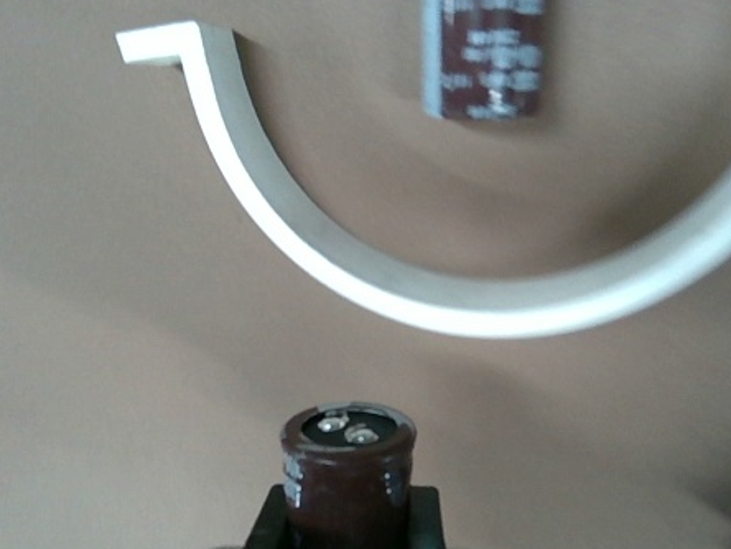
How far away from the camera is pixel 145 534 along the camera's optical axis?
0.916 feet

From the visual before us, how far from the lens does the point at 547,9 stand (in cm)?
16.3

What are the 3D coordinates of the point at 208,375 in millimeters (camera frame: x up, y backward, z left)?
(-37, -238, 58)

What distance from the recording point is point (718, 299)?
172 mm

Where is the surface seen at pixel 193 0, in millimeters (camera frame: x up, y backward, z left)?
(80, -193, 50)

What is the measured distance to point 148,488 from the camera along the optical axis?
268mm

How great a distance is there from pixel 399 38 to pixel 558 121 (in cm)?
4.9

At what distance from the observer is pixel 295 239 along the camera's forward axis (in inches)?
7.15

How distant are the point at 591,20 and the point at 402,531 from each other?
132 millimetres

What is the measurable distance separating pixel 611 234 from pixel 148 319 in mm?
163

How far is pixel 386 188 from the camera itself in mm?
193

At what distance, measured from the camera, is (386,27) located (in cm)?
17.8

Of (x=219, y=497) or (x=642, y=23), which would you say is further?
(x=219, y=497)

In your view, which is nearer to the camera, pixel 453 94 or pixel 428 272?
pixel 453 94

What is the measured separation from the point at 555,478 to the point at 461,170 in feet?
0.35

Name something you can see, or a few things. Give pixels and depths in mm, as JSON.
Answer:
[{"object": "brown capacitor", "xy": [348, 520], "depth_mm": 131}]

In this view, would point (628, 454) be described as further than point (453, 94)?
Yes

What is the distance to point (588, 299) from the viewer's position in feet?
0.53
